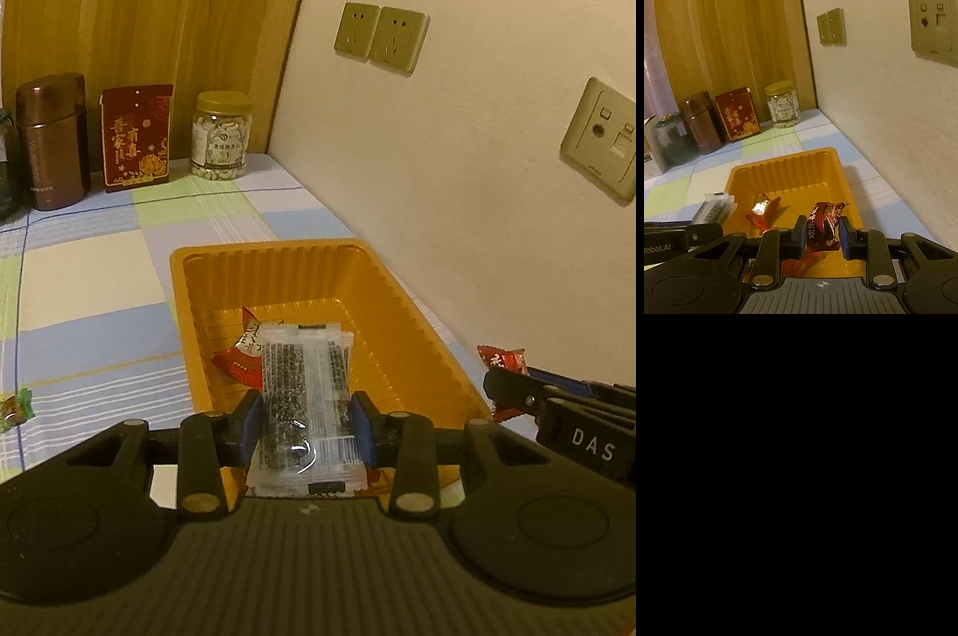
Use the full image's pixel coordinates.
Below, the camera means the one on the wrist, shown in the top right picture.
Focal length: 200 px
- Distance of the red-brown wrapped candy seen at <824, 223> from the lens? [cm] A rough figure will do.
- 13cm
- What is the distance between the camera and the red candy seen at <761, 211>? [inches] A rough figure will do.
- 13in
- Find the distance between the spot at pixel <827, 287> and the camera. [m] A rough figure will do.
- 0.05m
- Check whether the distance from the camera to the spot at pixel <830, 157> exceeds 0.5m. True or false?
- false
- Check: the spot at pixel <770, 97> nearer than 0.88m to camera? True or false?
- true
